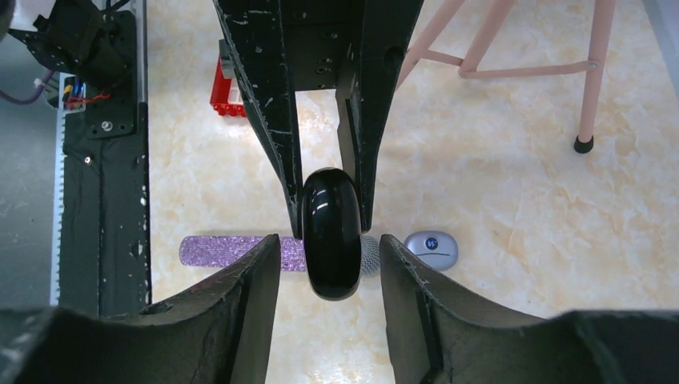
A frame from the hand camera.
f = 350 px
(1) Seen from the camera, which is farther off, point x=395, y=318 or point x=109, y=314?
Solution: point x=109, y=314
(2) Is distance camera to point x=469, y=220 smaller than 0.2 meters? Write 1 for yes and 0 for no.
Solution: 0
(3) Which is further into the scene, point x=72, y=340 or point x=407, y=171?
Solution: point x=407, y=171
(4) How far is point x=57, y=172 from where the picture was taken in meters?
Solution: 0.474
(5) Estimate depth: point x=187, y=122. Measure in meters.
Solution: 0.481
